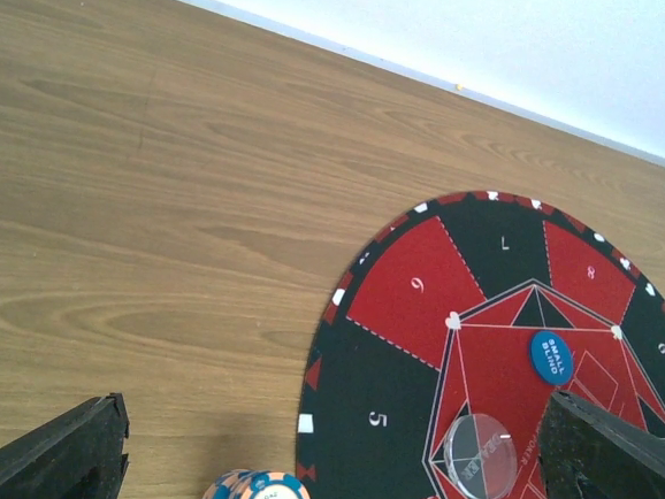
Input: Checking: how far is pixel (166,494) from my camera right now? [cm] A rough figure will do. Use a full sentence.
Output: The depth of pixel (166,494) is 25 cm.
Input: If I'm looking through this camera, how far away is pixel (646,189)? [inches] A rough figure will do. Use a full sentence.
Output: Seen from the camera, pixel (646,189) lies at a depth of 23 in.
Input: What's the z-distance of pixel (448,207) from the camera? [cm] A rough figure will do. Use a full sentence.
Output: Pixel (448,207) appears at a camera distance of 43 cm.
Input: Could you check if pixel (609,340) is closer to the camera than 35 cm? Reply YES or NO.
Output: NO.
